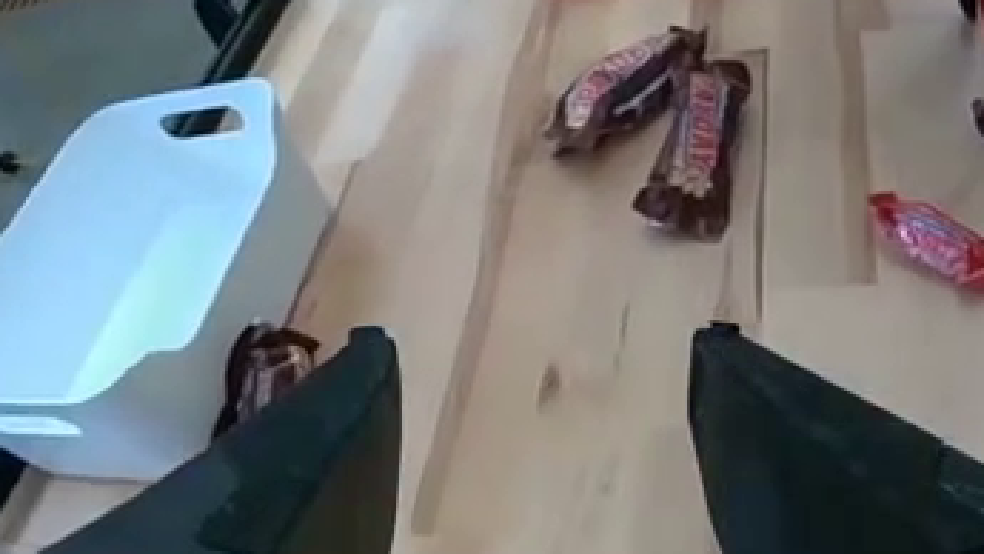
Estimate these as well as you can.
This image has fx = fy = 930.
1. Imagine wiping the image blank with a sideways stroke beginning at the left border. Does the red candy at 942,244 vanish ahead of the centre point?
no
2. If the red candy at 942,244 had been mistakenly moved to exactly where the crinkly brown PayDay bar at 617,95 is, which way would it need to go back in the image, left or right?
right
